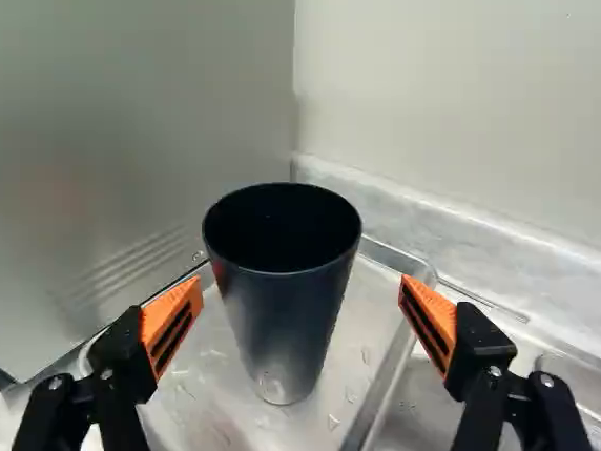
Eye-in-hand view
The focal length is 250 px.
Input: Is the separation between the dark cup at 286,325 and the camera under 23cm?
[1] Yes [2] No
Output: [1] Yes
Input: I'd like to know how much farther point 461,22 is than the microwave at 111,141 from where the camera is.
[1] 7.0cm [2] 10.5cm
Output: [1] 7.0cm
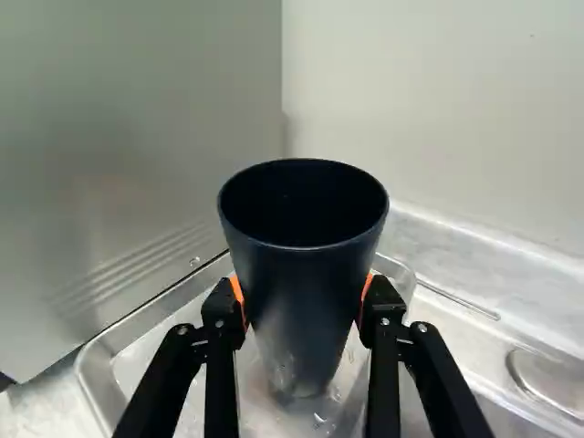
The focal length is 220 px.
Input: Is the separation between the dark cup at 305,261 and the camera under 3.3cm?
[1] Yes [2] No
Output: [2] No
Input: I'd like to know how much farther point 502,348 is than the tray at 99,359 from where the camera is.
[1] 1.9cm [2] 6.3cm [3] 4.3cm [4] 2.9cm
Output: [3] 4.3cm
